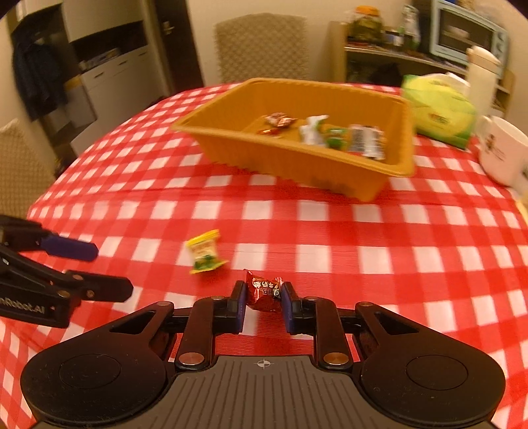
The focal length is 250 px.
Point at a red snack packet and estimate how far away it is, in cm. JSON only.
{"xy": [264, 292], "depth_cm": 13.4}
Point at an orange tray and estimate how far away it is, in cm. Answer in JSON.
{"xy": [255, 97], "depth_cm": 38.1}
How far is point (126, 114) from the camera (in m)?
2.121
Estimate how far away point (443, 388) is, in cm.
3.7
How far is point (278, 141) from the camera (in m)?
0.215
